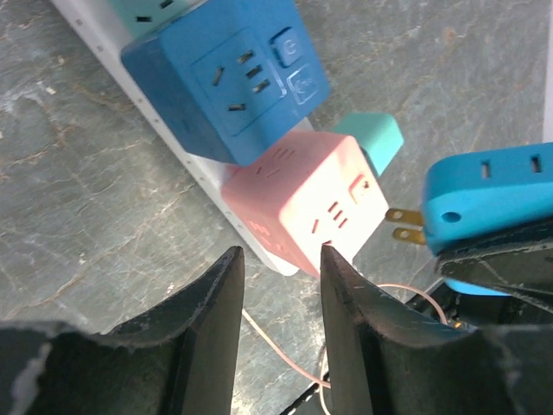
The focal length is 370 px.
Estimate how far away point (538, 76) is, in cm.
52.5
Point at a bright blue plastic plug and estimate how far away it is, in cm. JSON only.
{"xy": [225, 69], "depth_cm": 13.9}
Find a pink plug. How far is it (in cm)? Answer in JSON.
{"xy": [306, 201], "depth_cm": 17.9}
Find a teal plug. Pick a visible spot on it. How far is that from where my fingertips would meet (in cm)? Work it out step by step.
Where the fingertips would meet: at (281, 255), depth ≈ 14.9 cm
Teal plug: at (372, 127), depth ≈ 22.5 cm
Forward = object depth − fingertip depth = 22.5 − 14.9 = 7.6 cm
Right of the fingertips ≈ 5.4 cm
Down from the fingertips ≈ -6.7 cm
Distance = √(forward² + right² + down²) = √(7.6² + 5.4² + (-6.7)²) = 11.5 cm
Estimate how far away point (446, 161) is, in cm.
12.1
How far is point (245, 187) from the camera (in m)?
0.199
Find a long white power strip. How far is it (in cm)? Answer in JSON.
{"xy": [92, 19], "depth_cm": 16.1}
